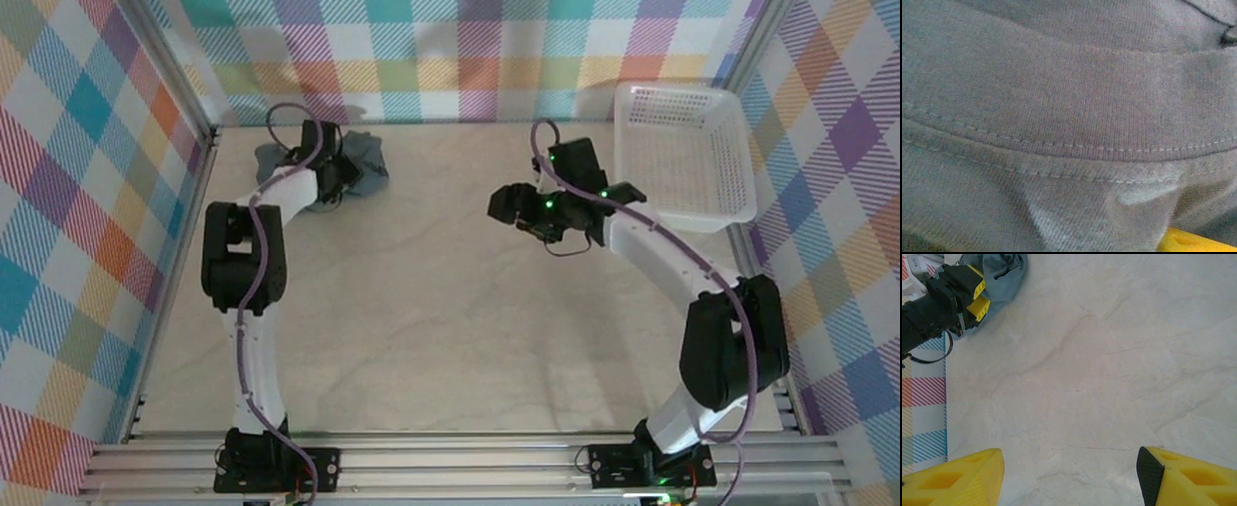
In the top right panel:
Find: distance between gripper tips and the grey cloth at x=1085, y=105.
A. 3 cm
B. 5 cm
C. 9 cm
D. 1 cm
B.
